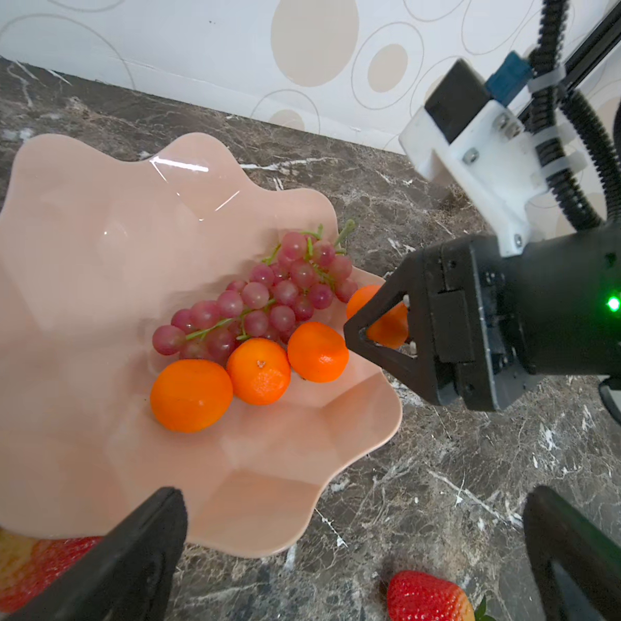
If you scatter-plot the objects' pixel coordinates on matplotlib's default y-up axes without inverting them, which of the tangerine at (193, 386) or the strawberry at (20, 563) is plotted higher? The strawberry.
If this photo were flipped vertically, which side of the strawberry at (20, 563) would the tangerine at (193, 386) appear on, left or right? Right.
In the camera view, is neither 'the gripper is right of the strawberry at (20, 563)' nor 'the strawberry at (20, 563) is left of the gripper' false? Yes.
In a y-up frame laid over the photo, is the y component of the offset vector from the strawberry at (20, 563) toward the tangerine at (193, 386) negative or positive? Positive.
